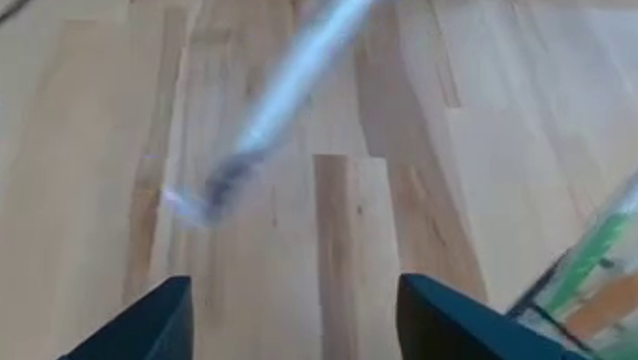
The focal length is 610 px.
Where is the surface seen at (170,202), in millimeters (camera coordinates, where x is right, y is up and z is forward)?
(-83, -13, 330)

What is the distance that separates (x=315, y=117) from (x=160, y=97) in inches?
3.89

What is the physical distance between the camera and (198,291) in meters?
0.30

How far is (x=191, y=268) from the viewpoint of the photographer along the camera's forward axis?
0.31 meters

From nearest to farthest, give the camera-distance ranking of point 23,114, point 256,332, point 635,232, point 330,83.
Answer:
point 635,232
point 256,332
point 23,114
point 330,83

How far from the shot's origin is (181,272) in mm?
304

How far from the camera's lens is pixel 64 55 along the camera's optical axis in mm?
390

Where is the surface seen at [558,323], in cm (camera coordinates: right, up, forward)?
(7.6, -4.6, 20.3)

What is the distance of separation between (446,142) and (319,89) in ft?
0.29

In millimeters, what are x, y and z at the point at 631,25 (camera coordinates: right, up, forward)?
(234, 117, 492)

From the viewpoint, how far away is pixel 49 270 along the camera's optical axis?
29.3 cm

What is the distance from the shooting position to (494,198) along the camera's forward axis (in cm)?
36.5

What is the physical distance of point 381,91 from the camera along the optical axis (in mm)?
410

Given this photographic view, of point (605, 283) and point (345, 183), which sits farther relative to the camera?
point (345, 183)

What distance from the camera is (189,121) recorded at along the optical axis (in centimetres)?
37.0

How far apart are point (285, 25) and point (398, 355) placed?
25.0cm

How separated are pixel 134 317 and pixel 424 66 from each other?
0.37 metres

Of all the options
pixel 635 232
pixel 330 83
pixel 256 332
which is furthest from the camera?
pixel 330 83

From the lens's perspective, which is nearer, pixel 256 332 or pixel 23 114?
pixel 256 332

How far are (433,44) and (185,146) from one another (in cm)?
20.0

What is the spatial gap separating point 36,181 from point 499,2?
36.6cm

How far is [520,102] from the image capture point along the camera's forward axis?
0.42 m

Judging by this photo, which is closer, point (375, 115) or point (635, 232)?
point (635, 232)
